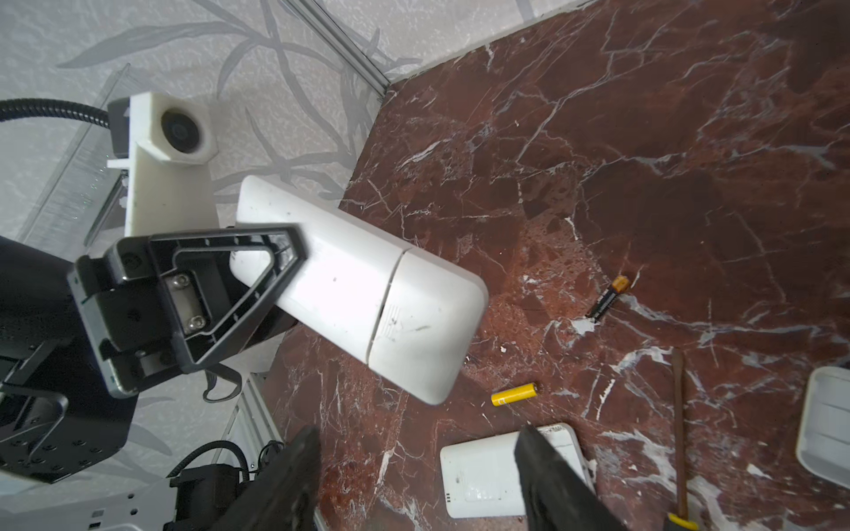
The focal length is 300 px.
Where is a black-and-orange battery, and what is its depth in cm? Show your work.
Pixel: (621, 282)
Endpoints: (590, 318), (626, 277)
Apparent size = √((626 − 590)² + (318 − 277)²) = 55 px
Real size ≈ 4.3 cm
Distance = focal length × real size ÷ apparent size = 300 × 4.3 ÷ 55 = 23.5 cm
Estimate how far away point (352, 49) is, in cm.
67.8
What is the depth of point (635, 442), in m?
0.214
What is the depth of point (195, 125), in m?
0.175
